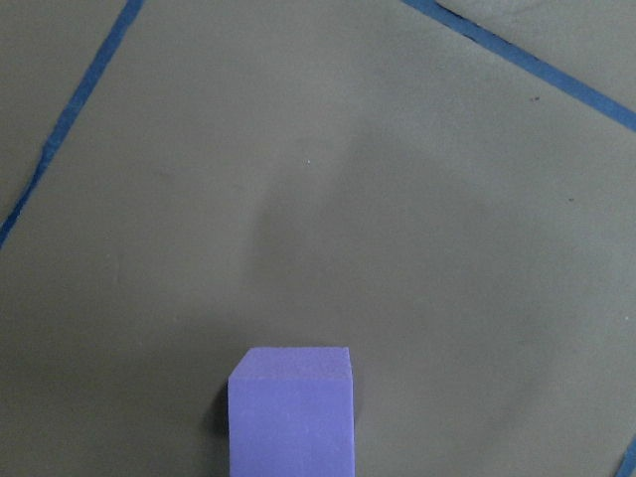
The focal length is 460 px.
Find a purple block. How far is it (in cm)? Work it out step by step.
Location: (290, 393)
Opposite edges: (229, 412), (352, 412)
Apparent size = 352 − 229 = 123 px
Real size ≈ 5.7 cm
Depth = focal length × real size ÷ apparent size = 460 × 5.7 ÷ 123 = 21.3 cm
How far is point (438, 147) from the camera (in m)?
0.279
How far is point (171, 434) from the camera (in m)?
0.283
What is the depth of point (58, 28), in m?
0.286
